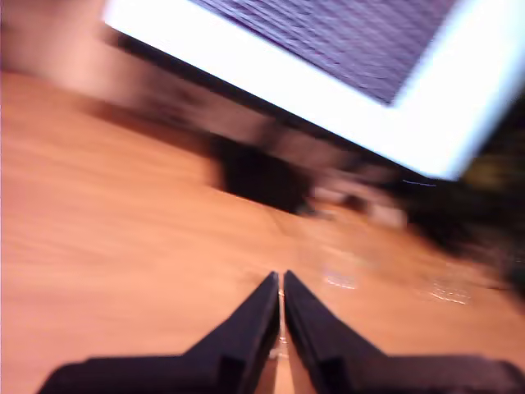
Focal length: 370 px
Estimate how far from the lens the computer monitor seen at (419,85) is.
Somewhere near 542 mm.

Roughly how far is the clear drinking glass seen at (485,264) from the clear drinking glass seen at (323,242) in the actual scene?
It comes to 425 mm.

